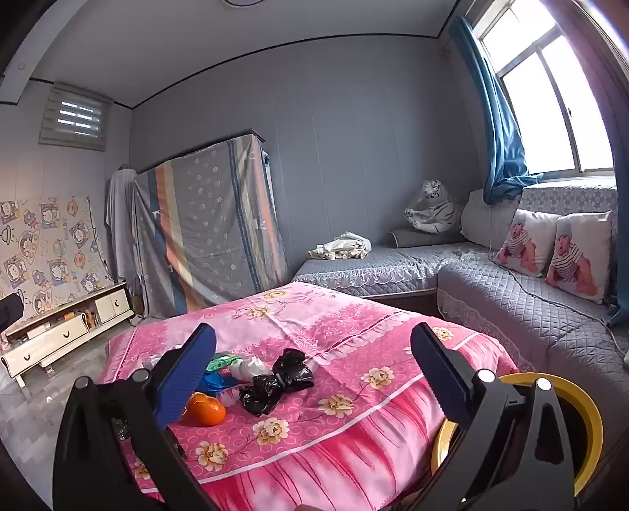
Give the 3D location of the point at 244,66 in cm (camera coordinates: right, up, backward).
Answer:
(-86.0, 231.5, -220.3)

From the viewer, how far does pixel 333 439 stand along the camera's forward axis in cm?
21.6

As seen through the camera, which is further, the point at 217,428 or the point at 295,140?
the point at 295,140

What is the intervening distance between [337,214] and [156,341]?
2.073 metres

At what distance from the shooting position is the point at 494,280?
34.98 inches

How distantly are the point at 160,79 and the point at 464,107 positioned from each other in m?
3.835

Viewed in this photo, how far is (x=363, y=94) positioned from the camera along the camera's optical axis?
84.37 inches

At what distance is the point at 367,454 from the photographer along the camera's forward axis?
7.53 inches

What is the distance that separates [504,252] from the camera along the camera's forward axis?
108.6cm

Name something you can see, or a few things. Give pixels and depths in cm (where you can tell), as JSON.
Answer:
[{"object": "yellow-rimmed bin", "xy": [582, 409]}, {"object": "orange", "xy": [206, 409], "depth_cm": 25.3}, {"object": "grey quilted corner sofa", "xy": [511, 299], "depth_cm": 68.2}, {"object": "small black bag", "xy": [279, 381], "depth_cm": 32.0}]

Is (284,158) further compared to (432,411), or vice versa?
(284,158)

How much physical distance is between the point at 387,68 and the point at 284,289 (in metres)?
2.702

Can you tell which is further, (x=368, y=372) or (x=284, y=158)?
(x=284, y=158)

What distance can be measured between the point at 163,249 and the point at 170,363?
2489mm

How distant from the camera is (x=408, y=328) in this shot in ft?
1.443

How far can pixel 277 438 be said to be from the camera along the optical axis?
0.722ft

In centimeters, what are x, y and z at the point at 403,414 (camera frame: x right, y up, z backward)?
(11.2, -19.9, -24.0)

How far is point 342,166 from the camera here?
230.4cm
